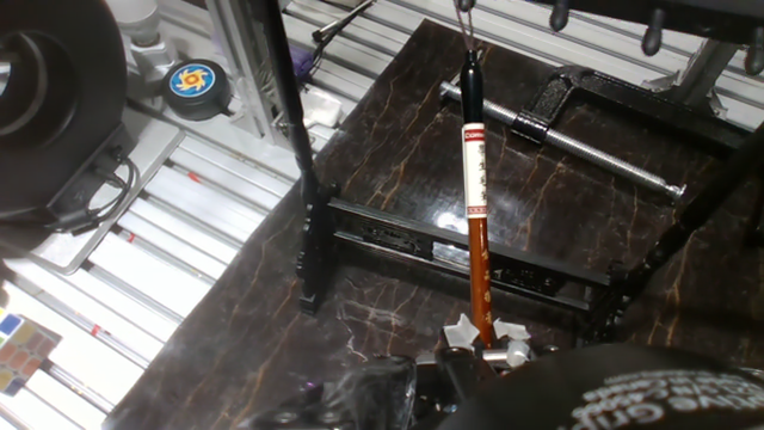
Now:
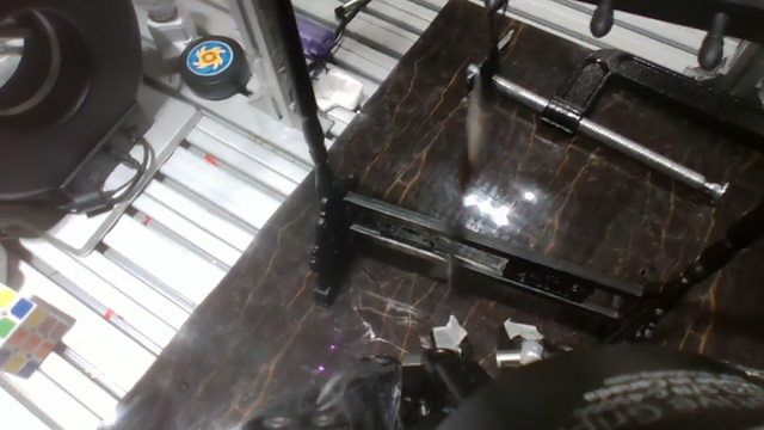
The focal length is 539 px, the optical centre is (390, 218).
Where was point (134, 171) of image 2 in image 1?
[119, 190]
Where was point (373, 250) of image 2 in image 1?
[355, 257]
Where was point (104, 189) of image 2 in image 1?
[90, 207]
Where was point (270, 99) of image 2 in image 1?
[252, 118]
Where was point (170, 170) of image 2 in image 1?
[154, 188]
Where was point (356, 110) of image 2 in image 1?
[335, 127]
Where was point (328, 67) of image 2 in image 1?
[308, 87]
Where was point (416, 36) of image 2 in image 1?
[390, 57]
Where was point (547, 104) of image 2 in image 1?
[515, 117]
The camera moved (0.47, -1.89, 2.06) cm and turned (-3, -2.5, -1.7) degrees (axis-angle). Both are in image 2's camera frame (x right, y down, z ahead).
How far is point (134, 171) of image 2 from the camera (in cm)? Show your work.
In image 1: (119, 190)
Lens distortion: small
With the camera's turn undone = (119, 190) rotated by (3, 2.5, 1.7) degrees = (148, 155)
Disparity in y = 155 - 171 = -16 px
Pixels from centre = 155 - 218 = -63 px
Depth = (focal length × move down - pixels from centre × move ahead) / disparity = (539 × (-1.89) - (-63) × 2.06) / (-16) = (-1018.71 - (-129.78)) / (-16) = -888.93 / (-16) = 55.6 cm
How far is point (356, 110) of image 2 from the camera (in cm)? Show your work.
In image 1: (335, 127)
Lens distortion: small
With the camera's turn undone = (335, 127) rotated by (3, 2.5, 1.7) degrees = (361, 97)
Disparity in y = 97 - 110 = -13 px
Pixels from centre = 97 - 218 = -121 px
Depth = (focal length × move down - pixels from centre × move ahead) / disparity = (539 × (-1.89) - (-121) × 2.06) / (-13) = (-1018.71 - (-249.26)) / (-13) = -769.45 / (-13) = 59.2 cm
